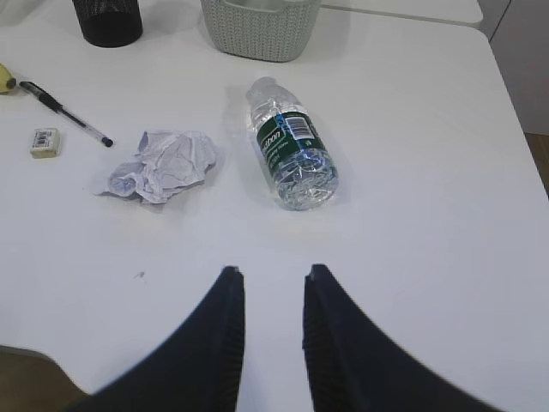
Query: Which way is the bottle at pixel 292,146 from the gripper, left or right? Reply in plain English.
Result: Measured against the claw, the bottle at pixel 292,146 lies right.
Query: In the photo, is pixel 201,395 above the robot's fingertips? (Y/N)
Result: N.
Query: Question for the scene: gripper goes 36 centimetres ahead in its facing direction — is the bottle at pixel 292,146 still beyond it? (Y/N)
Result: N
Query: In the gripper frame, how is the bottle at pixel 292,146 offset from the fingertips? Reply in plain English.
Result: The fingertips will meet the bottle at pixel 292,146 after a gripper-frame move of 2.4 centimetres to the right, 5.3 centimetres down and 27.7 centimetres forward.
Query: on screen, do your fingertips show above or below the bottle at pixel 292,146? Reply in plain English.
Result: In the camera image, the fingertips are below the bottle at pixel 292,146.
